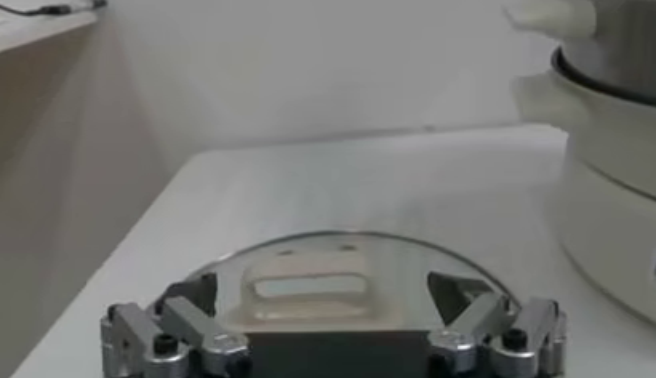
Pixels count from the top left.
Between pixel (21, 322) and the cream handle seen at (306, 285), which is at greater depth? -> Pixel (21, 322)
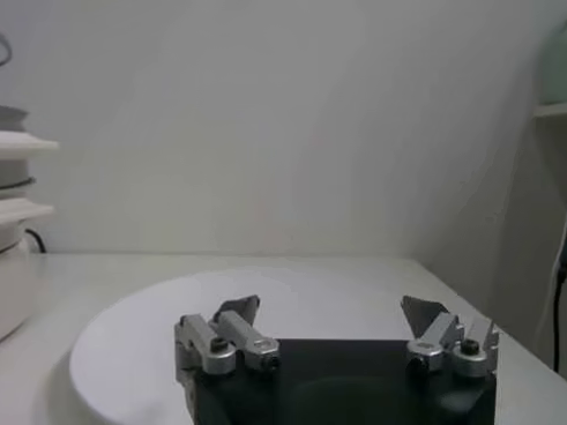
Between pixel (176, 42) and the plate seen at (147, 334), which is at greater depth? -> Pixel (176, 42)
